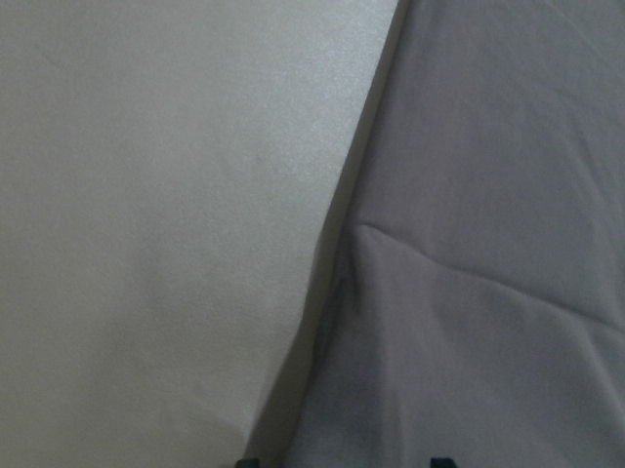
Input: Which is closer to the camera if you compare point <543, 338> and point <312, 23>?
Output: point <312, 23>
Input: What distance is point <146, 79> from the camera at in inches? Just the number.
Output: 5.8
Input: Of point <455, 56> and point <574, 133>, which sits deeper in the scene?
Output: point <574, 133>
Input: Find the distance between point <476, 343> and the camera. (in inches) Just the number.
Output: 8.1
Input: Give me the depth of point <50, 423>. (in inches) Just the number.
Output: 4.9
